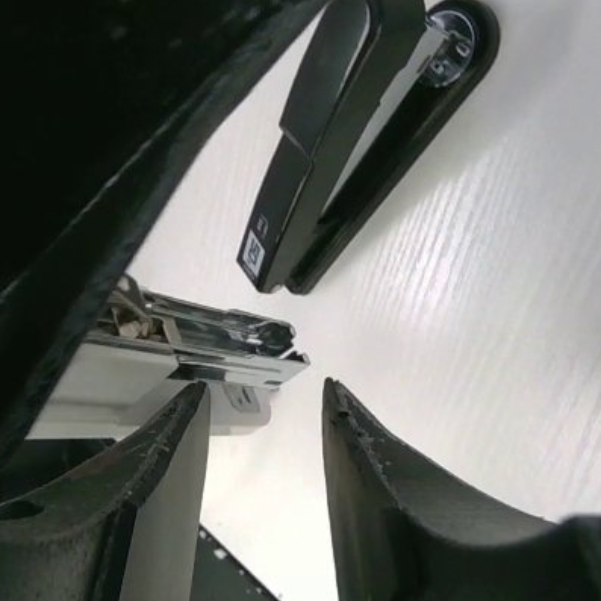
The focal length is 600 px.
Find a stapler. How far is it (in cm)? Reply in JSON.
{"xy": [388, 70], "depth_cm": 20.8}
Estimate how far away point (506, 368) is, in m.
0.240
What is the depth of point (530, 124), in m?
0.224
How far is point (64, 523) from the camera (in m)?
0.066
